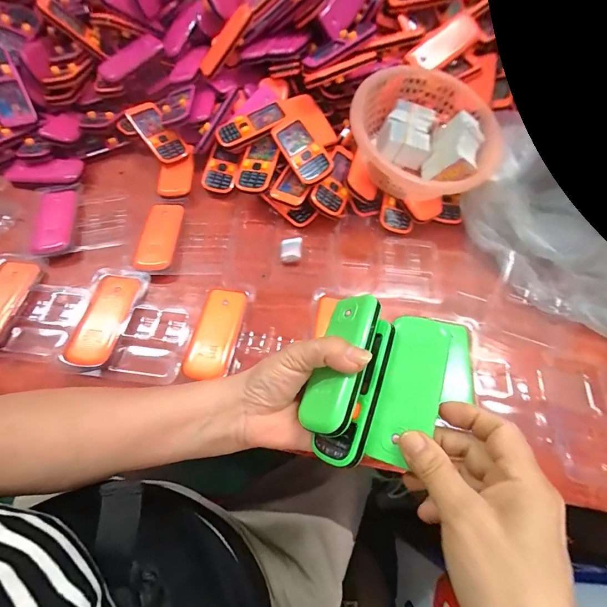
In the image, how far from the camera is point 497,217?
0.39 metres

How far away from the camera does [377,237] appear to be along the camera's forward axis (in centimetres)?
40.7

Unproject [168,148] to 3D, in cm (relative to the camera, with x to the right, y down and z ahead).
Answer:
(-18.5, -21.2, 44.2)

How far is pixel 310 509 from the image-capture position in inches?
15.95

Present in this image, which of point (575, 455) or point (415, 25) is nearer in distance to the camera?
point (575, 455)

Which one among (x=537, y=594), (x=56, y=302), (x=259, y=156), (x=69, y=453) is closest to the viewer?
(x=537, y=594)

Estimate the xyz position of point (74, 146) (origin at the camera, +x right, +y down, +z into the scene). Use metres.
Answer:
(-0.316, -0.217, 0.445)

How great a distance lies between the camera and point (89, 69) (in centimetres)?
46.8

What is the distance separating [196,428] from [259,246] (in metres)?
0.24

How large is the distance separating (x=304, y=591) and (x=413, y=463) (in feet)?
0.91

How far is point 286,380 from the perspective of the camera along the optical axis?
224mm

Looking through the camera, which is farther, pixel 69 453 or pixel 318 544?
pixel 318 544

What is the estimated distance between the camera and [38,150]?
0.43m

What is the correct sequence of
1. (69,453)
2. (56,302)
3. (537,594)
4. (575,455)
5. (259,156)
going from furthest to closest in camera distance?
(259,156)
(56,302)
(575,455)
(69,453)
(537,594)

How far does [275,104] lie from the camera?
0.43 meters

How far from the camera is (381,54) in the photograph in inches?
16.87

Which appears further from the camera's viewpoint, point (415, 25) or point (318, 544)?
point (415, 25)

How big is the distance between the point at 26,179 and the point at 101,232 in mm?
145

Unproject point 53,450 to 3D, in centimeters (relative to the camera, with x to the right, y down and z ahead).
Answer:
(-16.8, 9.9, 21.7)

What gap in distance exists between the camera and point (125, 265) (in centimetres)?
38.3

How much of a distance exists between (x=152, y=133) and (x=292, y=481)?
51.6 centimetres

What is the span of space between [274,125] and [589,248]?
1.293 ft

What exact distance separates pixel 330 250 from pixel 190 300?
0.18 meters
